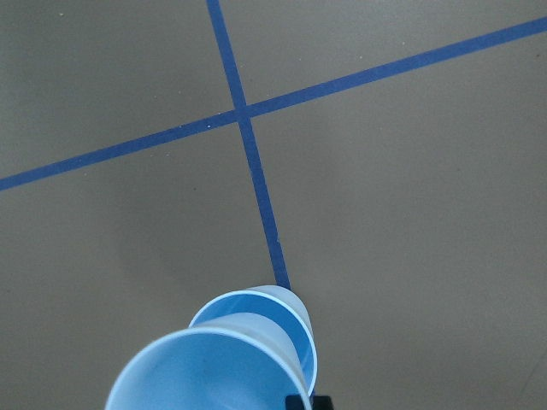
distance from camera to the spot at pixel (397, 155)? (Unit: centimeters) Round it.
29

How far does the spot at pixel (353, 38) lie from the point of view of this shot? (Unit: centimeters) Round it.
30

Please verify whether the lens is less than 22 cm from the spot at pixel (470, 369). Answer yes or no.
No.

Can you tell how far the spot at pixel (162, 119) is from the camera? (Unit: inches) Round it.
13

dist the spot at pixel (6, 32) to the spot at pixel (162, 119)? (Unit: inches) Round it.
7

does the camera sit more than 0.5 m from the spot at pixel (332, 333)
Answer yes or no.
No.

